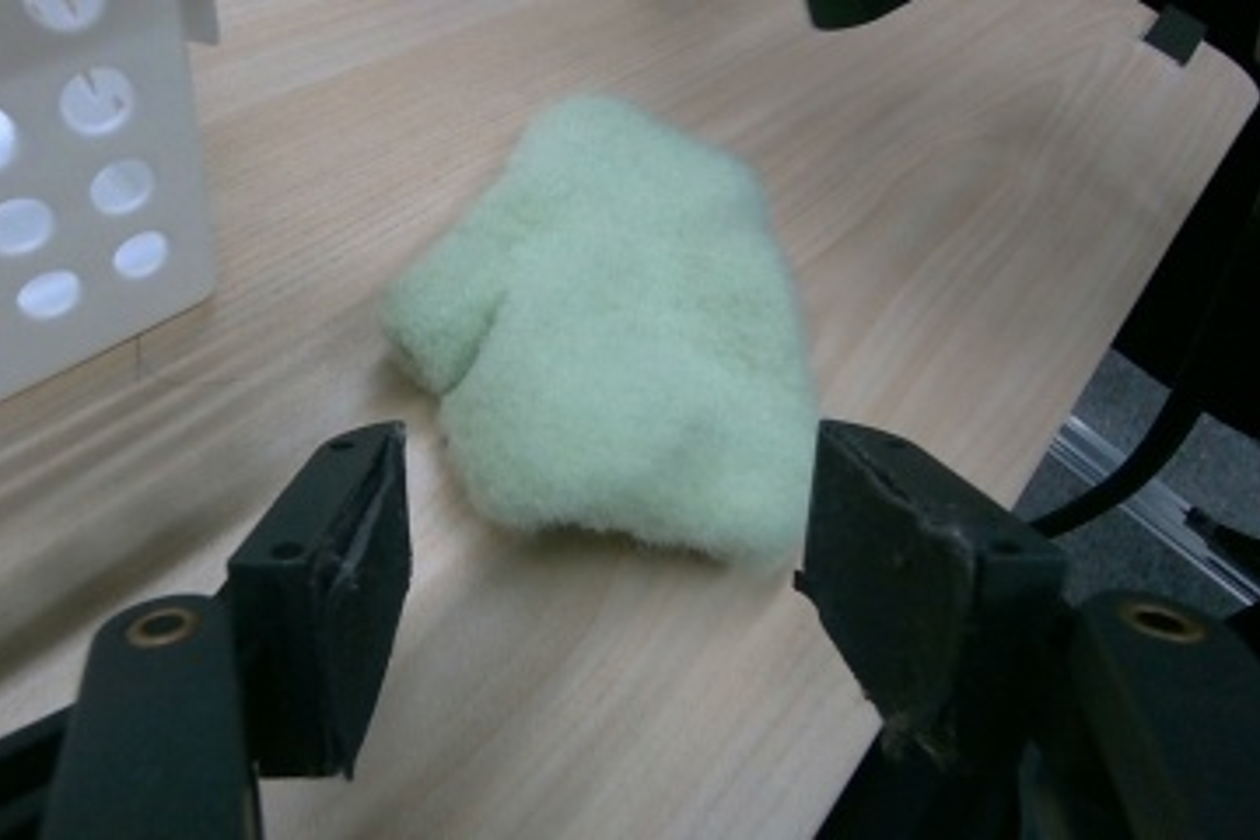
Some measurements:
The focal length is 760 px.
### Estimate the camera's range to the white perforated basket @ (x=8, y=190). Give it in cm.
10

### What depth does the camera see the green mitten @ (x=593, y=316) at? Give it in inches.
6

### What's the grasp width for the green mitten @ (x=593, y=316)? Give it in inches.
3

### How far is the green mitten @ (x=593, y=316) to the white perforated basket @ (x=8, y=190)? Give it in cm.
9

